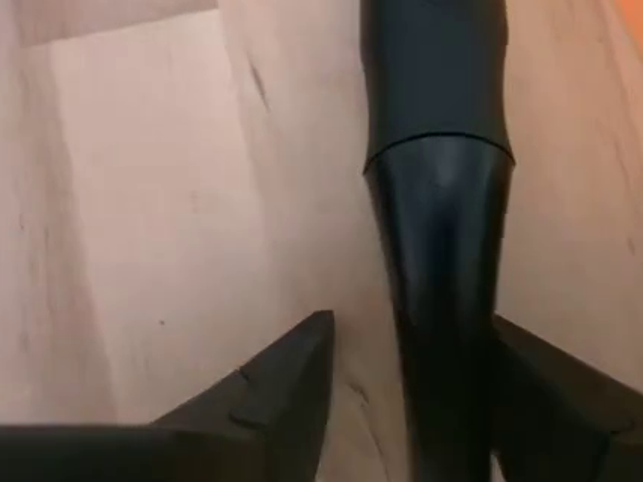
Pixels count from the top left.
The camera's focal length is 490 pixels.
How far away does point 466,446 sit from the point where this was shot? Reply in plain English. 0.08 m.
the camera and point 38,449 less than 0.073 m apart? yes
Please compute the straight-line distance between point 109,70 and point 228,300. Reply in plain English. They're about 0.06 m apart.
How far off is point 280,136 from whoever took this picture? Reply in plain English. Estimated at 0.12 m.
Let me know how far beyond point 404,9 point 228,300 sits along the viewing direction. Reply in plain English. Approximately 0.03 m.
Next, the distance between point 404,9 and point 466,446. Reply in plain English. Around 0.08 m.
